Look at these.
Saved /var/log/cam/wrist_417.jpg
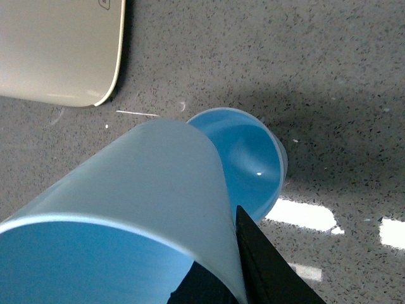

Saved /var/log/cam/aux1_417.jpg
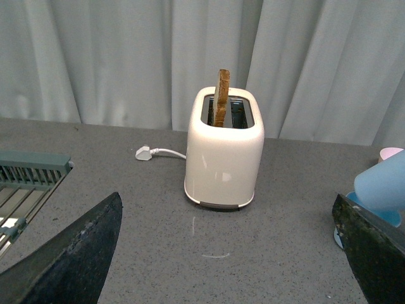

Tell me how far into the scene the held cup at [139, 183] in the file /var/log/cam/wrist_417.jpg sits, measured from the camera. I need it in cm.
Around 7.4 cm.
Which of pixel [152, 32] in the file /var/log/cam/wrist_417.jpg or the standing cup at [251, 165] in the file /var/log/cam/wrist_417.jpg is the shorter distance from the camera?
Going with the standing cup at [251, 165] in the file /var/log/cam/wrist_417.jpg.
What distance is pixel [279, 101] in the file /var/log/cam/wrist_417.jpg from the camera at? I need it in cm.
Its depth is about 22.0 cm.
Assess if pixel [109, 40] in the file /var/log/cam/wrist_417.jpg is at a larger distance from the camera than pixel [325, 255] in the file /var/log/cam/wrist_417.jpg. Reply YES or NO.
YES
